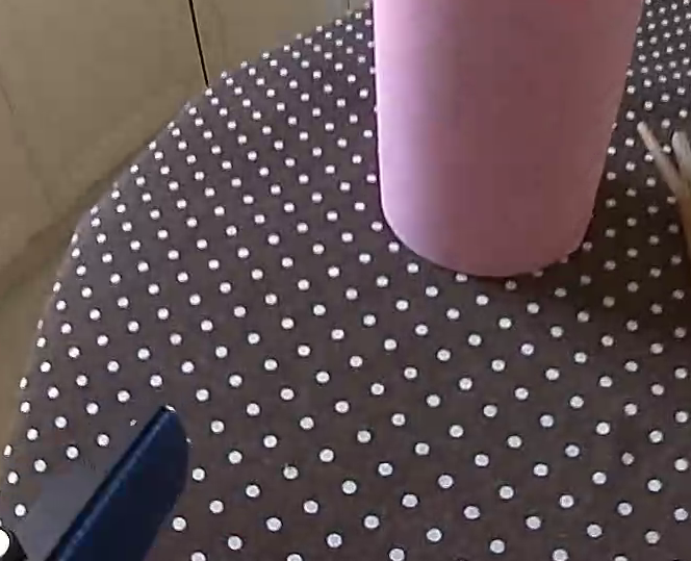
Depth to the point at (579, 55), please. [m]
0.151 m
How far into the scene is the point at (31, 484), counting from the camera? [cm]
18.0 cm
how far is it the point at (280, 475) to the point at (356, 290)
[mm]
70 mm
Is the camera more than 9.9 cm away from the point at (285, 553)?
Yes
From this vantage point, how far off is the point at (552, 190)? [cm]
19.1 cm
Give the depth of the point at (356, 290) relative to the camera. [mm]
220 mm
